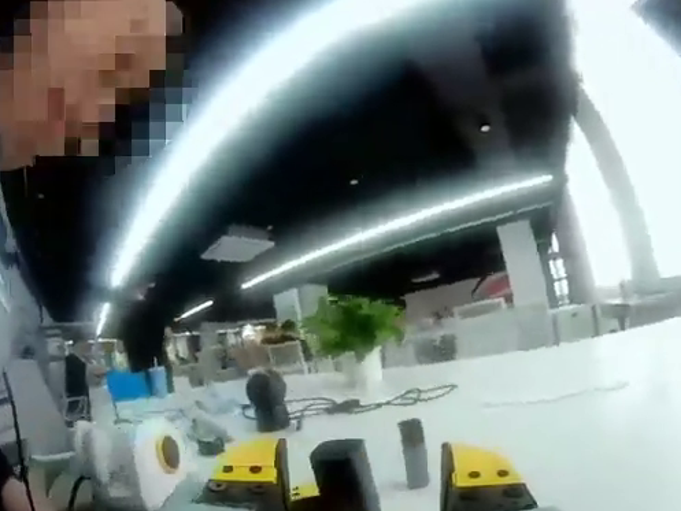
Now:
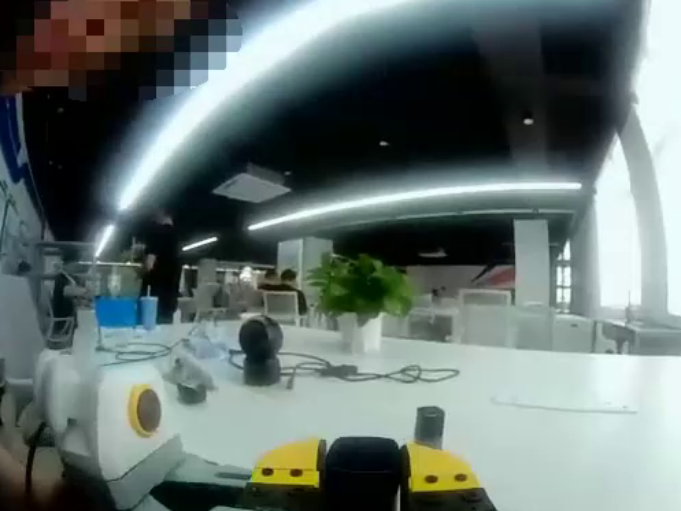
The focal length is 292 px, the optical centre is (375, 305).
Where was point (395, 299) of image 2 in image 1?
[386, 330]
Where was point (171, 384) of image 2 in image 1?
[192, 441]
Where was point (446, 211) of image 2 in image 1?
[428, 234]
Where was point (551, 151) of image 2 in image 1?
[515, 151]
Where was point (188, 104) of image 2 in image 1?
[161, 177]
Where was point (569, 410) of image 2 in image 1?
[562, 397]
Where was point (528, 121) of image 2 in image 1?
[485, 128]
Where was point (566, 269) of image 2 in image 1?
[558, 261]
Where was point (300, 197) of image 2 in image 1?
[286, 248]
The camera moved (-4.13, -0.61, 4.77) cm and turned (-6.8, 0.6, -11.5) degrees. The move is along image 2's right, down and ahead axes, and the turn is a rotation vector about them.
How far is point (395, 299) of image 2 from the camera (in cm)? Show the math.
Match in image 1: (386, 330)
Lens distortion: small
With the camera's turn undone = (386, 330) rotated by (6.8, -0.6, 11.5) degrees = (381, 297)
Disparity in x = 381 - 395 = -14 px
Pixels from centre = 381 - 375 = 6 px
Depth = (focal length * move right - pixels from centre * move ahead) / disparity = (292 * (-4.13) - 6 * 4.77) / (-14) = (-1205.96 - 28.62) / (-14) = -1234.58 / (-14) = 88.2 cm
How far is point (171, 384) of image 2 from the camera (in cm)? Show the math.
Match in image 1: (192, 441)
Lens distortion: too large to triangulate
Depth ~ 46.3 cm
